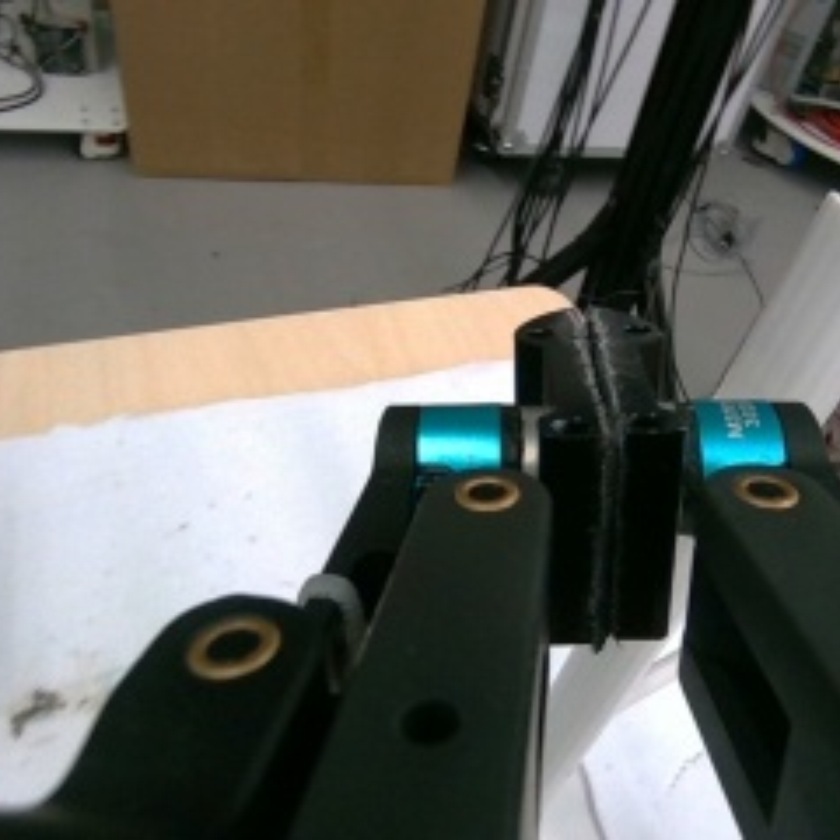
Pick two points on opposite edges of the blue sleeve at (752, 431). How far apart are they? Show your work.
Actual size: about 1.0 cm
Endpoints: (699, 438), (782, 428)
Apparent size = sqrt((782 - 699)^2 + (438 - 428)^2) = 84 px
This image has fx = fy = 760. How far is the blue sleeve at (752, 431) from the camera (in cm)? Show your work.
Distance = focal length * actual size / apparent size = 760 * 1.0 / 84 = 9.0 cm
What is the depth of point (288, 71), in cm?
160.8
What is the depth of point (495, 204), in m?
1.927
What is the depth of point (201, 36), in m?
1.511
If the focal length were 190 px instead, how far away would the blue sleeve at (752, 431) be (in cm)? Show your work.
Distance = focal length * actual size / apparent size = 190 * 1.0 / 84 = 2.3 cm
